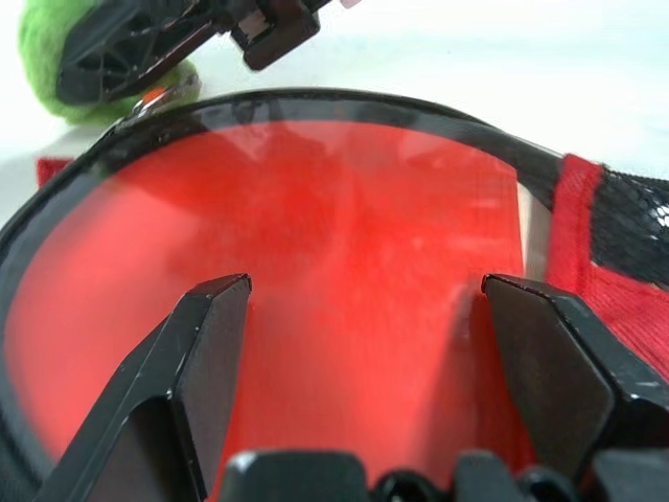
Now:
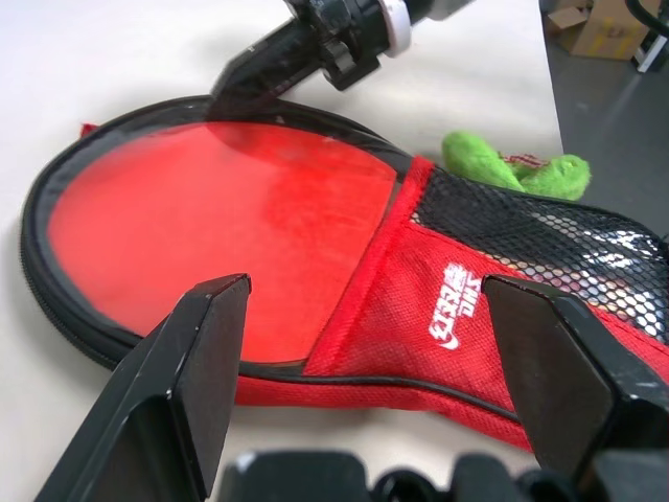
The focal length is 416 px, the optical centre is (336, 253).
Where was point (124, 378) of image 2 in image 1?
on the gripper
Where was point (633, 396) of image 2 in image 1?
on the gripper
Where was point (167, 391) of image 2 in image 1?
on the gripper
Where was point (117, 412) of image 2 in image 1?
on the gripper
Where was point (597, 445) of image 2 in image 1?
on the gripper
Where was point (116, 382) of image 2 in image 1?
on the gripper
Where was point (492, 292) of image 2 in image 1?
on the gripper
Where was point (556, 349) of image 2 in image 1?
on the gripper
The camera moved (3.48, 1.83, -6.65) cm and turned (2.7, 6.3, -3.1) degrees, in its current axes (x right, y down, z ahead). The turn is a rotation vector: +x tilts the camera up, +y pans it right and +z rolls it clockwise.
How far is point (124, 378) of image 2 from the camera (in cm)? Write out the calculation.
Same point in image 1: it moves with the camera, so can't triangulate
Depth ≈ 6.3 cm
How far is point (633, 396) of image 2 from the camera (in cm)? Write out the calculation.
Same point in image 1: it moves with the camera, so can't triangulate
Depth ≈ 5.9 cm
